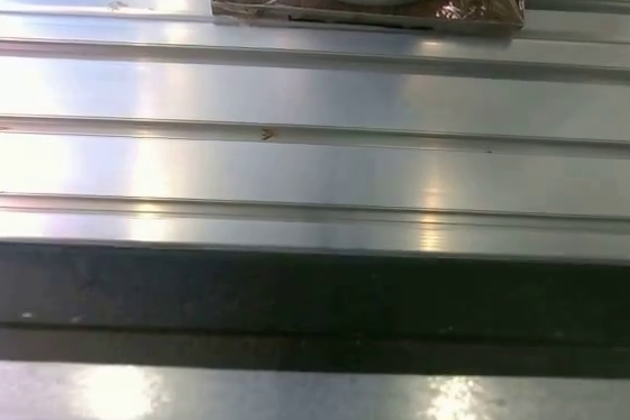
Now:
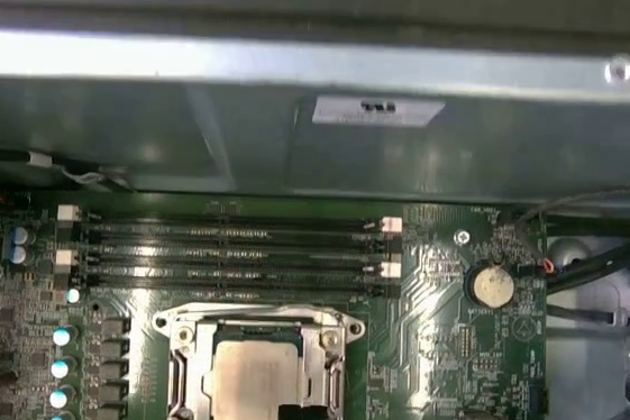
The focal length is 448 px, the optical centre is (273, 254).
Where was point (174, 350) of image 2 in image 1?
out of view
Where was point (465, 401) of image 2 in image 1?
out of view
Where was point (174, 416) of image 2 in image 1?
out of view
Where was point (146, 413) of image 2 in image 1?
out of view
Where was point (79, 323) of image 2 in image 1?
out of view
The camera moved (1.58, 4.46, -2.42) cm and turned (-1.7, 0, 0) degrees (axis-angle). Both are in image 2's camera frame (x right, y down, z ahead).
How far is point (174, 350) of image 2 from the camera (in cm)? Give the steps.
Same point in image 1: out of view, so can't triangulate
Estimated depth ~ 21.0 cm
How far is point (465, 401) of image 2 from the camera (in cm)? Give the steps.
Same point in image 1: out of view, so can't triangulate
Estimated depth ~ 21.7 cm
